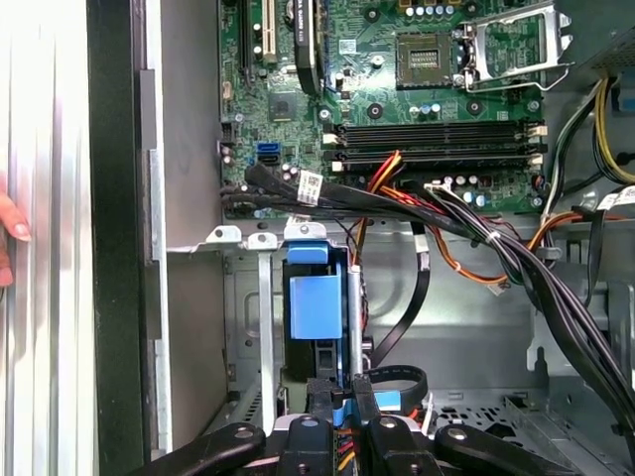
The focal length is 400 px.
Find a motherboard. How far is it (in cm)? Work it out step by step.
Position in the image: (333, 84)
Edges: (221, 106), (542, 106)
Span in pixels = 542 - 221 = 321 px
Physical span ≈ 24.2 cm
Distance from the camera = focal length * physical span / span in pixels = 400 * 24.2 / 321 = 30.2 cm
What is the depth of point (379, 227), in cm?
31.1
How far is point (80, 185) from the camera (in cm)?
33.4
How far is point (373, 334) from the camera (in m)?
0.317
